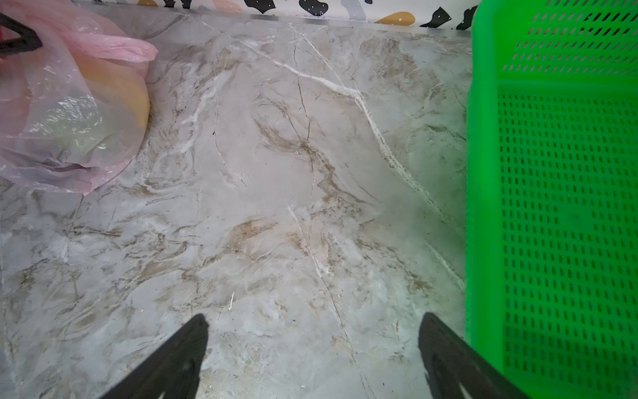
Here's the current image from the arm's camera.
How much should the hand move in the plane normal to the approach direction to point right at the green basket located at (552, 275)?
Right by 22.5 centimetres, down by 6.7 centimetres
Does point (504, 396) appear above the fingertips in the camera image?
No
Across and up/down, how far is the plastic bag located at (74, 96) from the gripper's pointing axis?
Left by 27.1 centimetres, up by 6.9 centimetres
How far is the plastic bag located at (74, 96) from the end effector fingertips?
35.5 centimetres
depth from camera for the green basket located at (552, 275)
20.8 centimetres
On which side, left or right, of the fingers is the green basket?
Right
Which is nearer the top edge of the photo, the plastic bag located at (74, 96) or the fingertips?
The plastic bag located at (74, 96)
